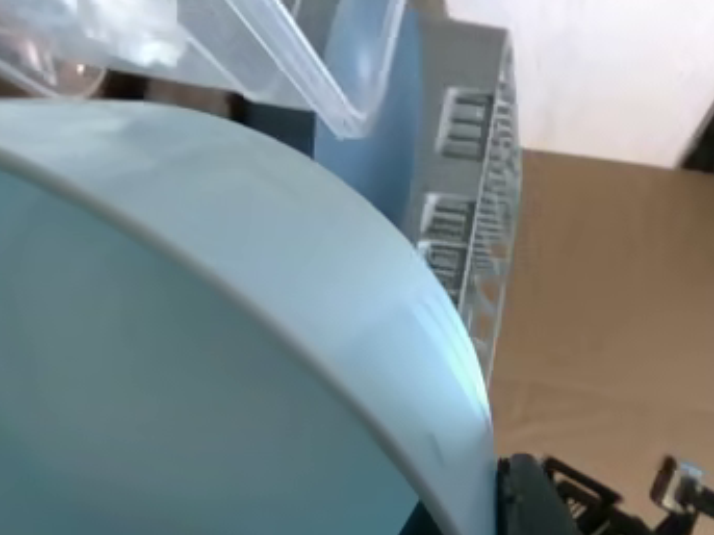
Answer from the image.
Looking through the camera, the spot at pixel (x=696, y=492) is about 0.522 meters away.
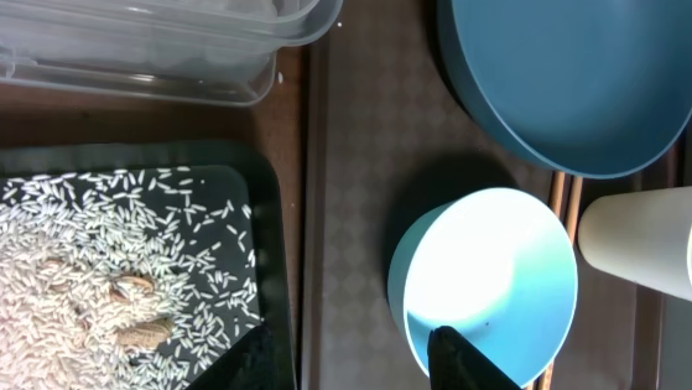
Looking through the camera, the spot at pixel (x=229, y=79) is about 0.210 meters away.
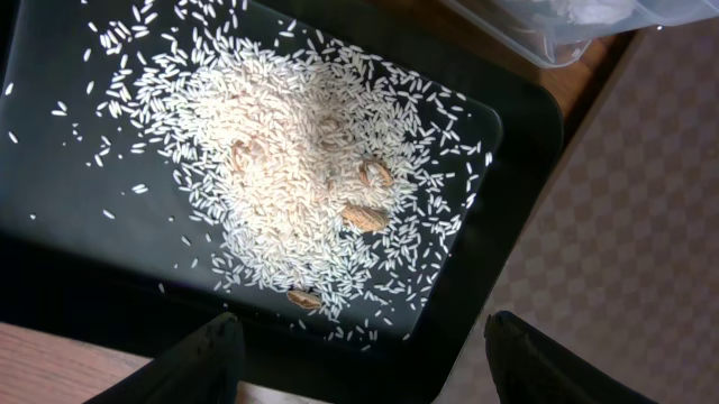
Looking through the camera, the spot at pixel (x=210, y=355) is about 0.079 meters away.
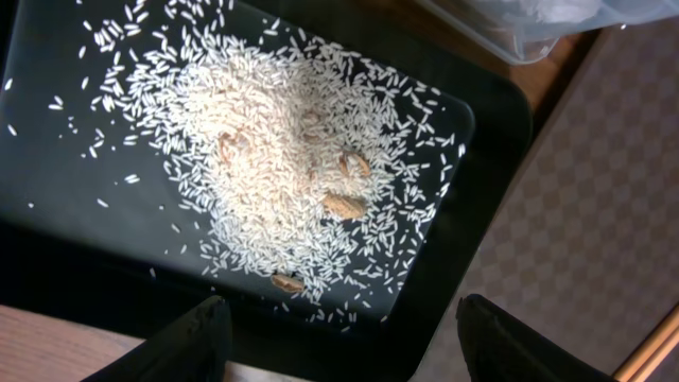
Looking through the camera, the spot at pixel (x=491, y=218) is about 0.181 meters away.
